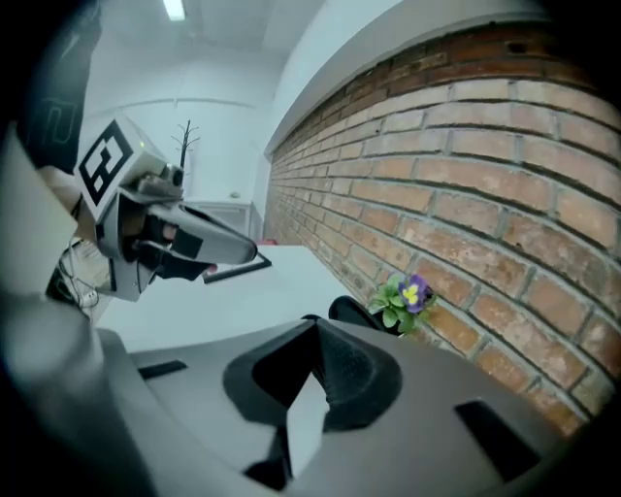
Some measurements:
Q: Looking at this photo, what's the depth of the spot at (x=250, y=305)?
A: Its depth is about 11.3 inches.
Q: Quick sanity check: the spot at (x=443, y=221) more than 12 inches out from the camera?
A: No.
Q: Estimate depth: the spot at (x=250, y=268).
A: Around 15.9 inches.
Q: Give me the range from the camera to the spot at (x=353, y=151).
A: Roughly 15.8 inches.
Q: Depth estimate for the spot at (x=194, y=298), please.
A: Looks like 10.2 inches.
